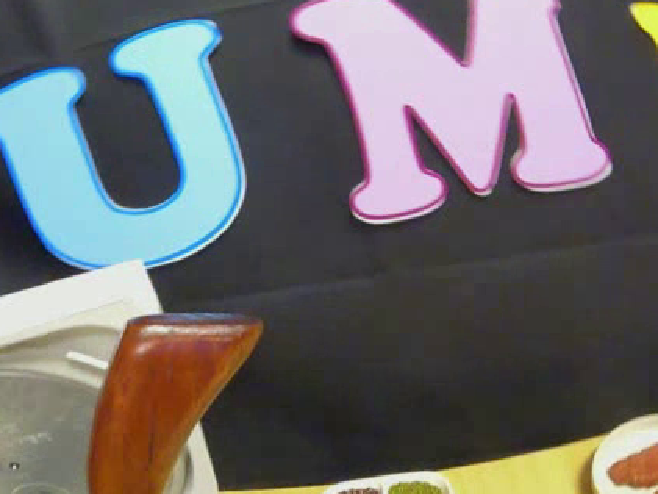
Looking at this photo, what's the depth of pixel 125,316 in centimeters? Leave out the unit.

21.6

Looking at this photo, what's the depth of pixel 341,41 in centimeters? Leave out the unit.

54.6

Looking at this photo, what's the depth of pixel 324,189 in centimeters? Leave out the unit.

58.4

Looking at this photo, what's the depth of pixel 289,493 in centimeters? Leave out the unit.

56.3

